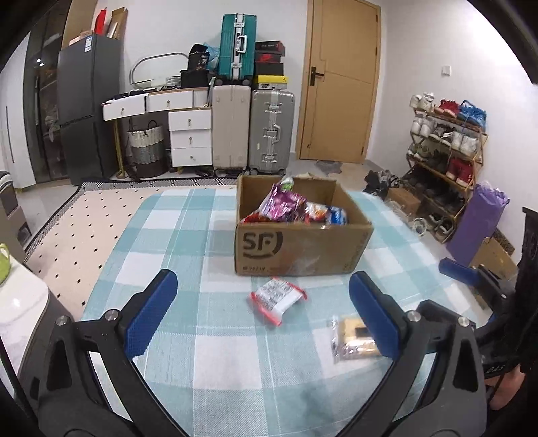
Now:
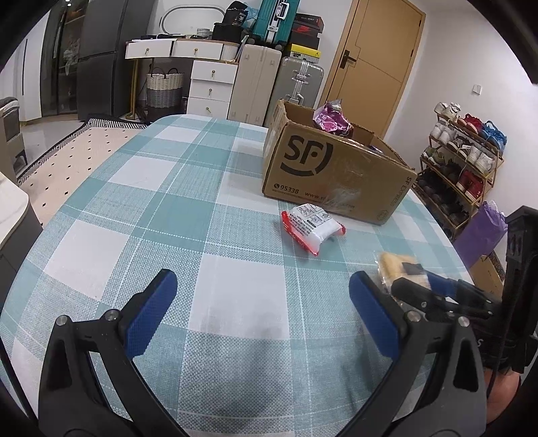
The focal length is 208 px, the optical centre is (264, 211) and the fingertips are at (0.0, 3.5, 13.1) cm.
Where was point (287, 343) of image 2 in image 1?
[260, 392]
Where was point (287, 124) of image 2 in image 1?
[238, 225]
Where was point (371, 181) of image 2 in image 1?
[327, 246]
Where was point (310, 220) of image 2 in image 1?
[272, 297]
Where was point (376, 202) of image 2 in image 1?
[338, 258]
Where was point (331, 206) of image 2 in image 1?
[296, 272]
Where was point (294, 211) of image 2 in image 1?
[259, 292]
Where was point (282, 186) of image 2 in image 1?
[250, 267]
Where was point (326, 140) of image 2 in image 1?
[274, 229]
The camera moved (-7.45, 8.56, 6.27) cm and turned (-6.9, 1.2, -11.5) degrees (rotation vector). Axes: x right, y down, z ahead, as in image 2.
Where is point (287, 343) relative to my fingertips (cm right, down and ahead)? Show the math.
Same point in image 1: (260, 392)
Lens distortion: too large to triangulate
Depth by eye ≈ 15.9 cm
Right of the camera ≈ 2.1 cm
Down from the camera ≈ 11.9 cm
From the fingertips = (right, down, depth) - fingertips = (2.1, 11.9, 15.9) - (0.0, 3.5, 13.1) = (2.1, 8.4, 2.8) cm
Between the fingers? no
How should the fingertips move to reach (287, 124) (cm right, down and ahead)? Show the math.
Same point in image 1: (238, 225)
Lens distortion: too large to triangulate
Depth by eye ≈ 24.5 cm
Right of the camera ≈ 3.0 cm
Down from the camera ≈ -11.0 cm
From the fingertips = (right, down, depth) - fingertips = (3.0, -11.0, 24.5) - (0.0, 3.5, 13.1) = (3.0, -14.5, 11.4) cm
Between the fingers? no
